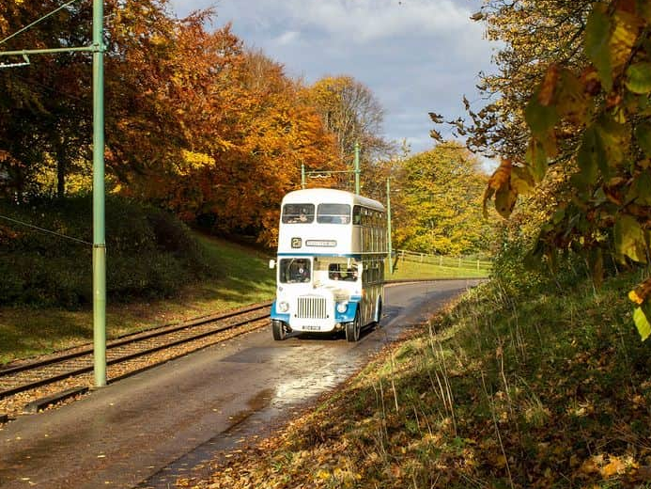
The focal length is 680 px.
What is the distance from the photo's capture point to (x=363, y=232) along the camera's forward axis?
21.1m

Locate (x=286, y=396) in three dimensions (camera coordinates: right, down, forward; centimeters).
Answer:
(-72, 282, 1253)

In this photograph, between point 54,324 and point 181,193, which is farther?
point 181,193

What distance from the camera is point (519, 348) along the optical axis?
9.93 meters

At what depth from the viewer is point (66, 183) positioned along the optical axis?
42644mm

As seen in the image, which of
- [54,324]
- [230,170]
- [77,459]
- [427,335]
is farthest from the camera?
[230,170]

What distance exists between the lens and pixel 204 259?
35.7 metres

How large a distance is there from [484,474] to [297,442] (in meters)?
3.23

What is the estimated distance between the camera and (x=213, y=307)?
27392 millimetres

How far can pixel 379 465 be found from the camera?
6490 mm

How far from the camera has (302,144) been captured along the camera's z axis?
45.3m

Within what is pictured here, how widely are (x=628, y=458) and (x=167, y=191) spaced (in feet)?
130

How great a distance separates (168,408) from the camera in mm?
11425

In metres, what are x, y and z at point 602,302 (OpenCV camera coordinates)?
(4.51, 0.94, 11.11)

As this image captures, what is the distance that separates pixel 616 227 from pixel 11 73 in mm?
20872

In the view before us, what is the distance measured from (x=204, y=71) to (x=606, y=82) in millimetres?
27154

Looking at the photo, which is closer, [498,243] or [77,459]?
[77,459]

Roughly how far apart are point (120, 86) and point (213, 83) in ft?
24.5

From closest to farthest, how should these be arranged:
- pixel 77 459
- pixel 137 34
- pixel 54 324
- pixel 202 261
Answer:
pixel 77 459, pixel 54 324, pixel 137 34, pixel 202 261

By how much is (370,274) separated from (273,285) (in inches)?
597

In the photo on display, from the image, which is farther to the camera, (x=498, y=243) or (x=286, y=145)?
(x=286, y=145)

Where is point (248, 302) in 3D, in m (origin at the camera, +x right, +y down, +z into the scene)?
(-3.45, 2.58, 30.13)

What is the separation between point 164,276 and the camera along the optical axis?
27114 mm
